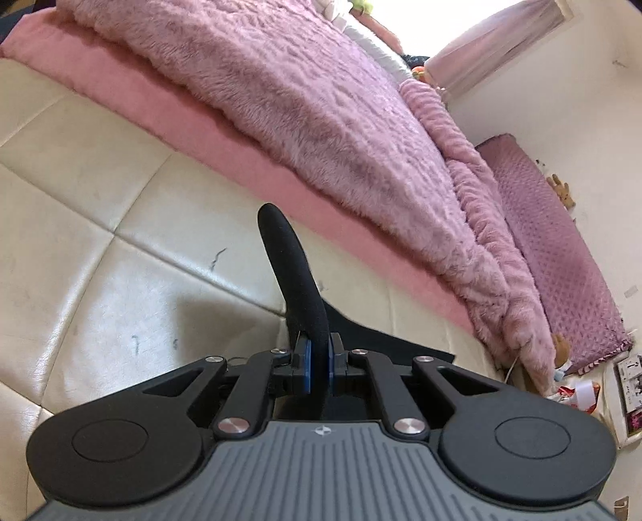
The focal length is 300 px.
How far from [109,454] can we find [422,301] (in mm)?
552

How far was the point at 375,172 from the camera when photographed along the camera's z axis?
1.459ft

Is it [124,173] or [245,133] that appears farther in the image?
[245,133]

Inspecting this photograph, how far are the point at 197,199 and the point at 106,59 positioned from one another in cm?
27.0

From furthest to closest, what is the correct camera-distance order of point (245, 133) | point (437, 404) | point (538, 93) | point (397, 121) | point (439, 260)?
point (538, 93), point (397, 121), point (439, 260), point (245, 133), point (437, 404)

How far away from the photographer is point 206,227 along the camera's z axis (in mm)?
302

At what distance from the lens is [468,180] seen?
3.414 feet

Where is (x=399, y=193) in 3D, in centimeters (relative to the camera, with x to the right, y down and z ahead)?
(12.5, -12.2, 47.5)

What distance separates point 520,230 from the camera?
4.739 ft

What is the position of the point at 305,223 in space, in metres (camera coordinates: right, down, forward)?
(-0.026, -0.061, 0.419)

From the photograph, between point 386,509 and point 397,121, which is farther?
point 397,121

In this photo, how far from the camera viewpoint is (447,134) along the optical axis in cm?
120.8

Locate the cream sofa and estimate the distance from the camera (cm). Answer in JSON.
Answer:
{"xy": [120, 257], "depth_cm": 22.2}

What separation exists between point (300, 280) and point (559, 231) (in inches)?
69.05

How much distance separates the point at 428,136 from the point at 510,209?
0.737m

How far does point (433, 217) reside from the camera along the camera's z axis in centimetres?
52.6

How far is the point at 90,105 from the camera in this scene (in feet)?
0.827

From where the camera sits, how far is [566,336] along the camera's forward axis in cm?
104.0
